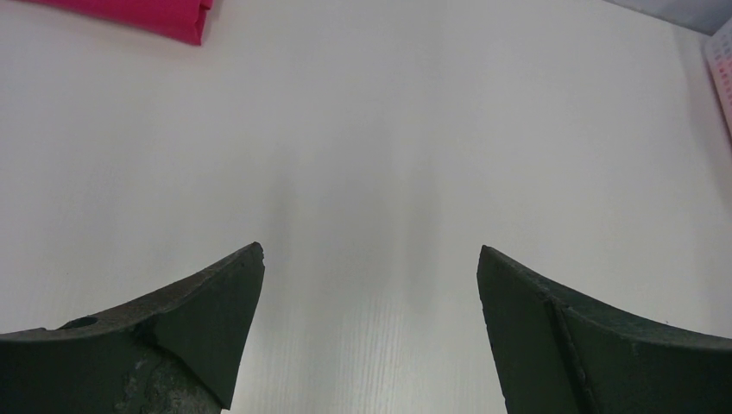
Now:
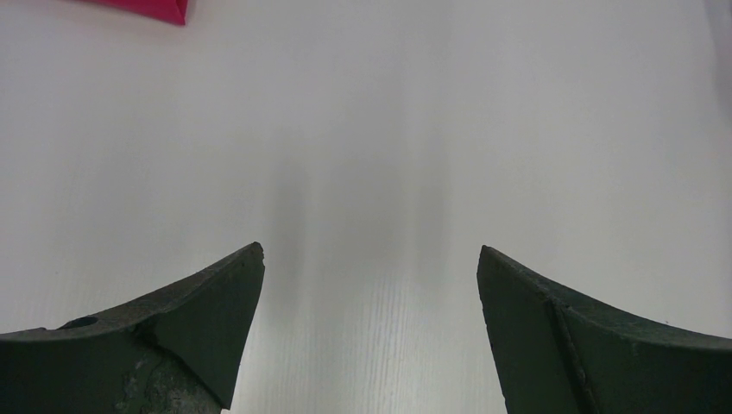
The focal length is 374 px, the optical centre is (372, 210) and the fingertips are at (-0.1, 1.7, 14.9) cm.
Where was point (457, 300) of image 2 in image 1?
[448, 307]
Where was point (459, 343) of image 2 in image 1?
[452, 349]
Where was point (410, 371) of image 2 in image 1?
[405, 377]
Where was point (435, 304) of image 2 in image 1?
[428, 310]
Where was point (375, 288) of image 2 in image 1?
[370, 294]
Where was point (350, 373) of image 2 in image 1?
[346, 377]
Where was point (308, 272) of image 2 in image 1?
[303, 277]
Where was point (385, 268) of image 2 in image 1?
[379, 275]
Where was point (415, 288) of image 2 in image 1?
[408, 294]
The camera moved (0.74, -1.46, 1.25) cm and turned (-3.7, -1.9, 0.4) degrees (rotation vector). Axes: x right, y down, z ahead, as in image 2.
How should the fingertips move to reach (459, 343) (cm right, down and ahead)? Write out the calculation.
Match in image 1: (452, 349)
Lens distortion: small
Without the rotation = (452, 349) rotated by (3.7, 1.9, -0.4) degrees = (464, 322)
Disparity in y = 322 - 343 = -21 px
Pixels from centre = 322 - 210 = 112 px
Depth = (focal length * move down - pixels from centre * move ahead) / disparity = (374 * (-1.46) - 112 * 1.25) / (-21) = (-546.04 - 140) / (-21) = -686.04 / (-21) = 32.7 cm
Right of the camera = (x - centre x) * depth / focal length = (459 - 372) * 32.7 / 374 = 7.6 cm
Down from the camera = (y - centre y) * depth / focal length = (343 - 210) * 32.7 / 374 = 11.6 cm
Offset = (right, down, depth) - fingertips = (7.6, 11.6, 32.7) - (-0.1, 1.7, 14.9) = (7.7, 9.9, 17.8) cm
Between the fingers? no
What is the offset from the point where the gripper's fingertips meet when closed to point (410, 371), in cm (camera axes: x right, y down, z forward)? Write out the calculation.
Match in image 1: (405, 377)
Lens distortion: small
Without the rotation = (405, 377) rotated by (3.7, 1.9, -0.4) degrees = (418, 349)
Disparity in y = 349 - 371 = -22 px
Pixels from centre = 349 - 210 = 139 px
Depth = (focal length * move down - pixels from centre * move ahead) / disparity = (374 * (-1.46) - 139 * 1.25) / (-22) = (-546.04 - 173.75) / (-22) = -719.79 / (-22) = 32.7 cm
Right of the camera = (x - centre x) * depth / focal length = (410 - 372) * 32.7 / 374 = 3.3 cm
Down from the camera = (y - centre y) * depth / focal length = (371 - 210) * 32.7 / 374 = 14.1 cm
Offset = (right, down, depth) - fingertips = (3.3, 14.1, 32.7) - (-0.1, 1.7, 14.9) = (3.4, 12.4, 17.8) cm
Between the fingers? no
